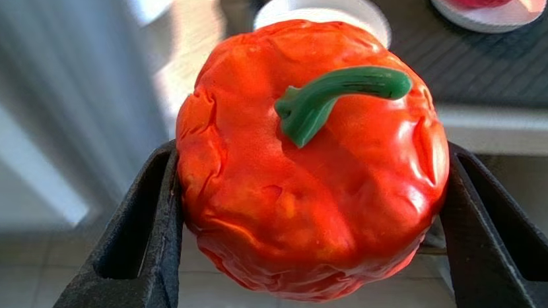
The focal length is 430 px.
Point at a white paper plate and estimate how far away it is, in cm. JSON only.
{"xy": [314, 3], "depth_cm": 33.2}
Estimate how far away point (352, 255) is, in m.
0.088
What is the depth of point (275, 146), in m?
0.094
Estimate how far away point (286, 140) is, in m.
0.094
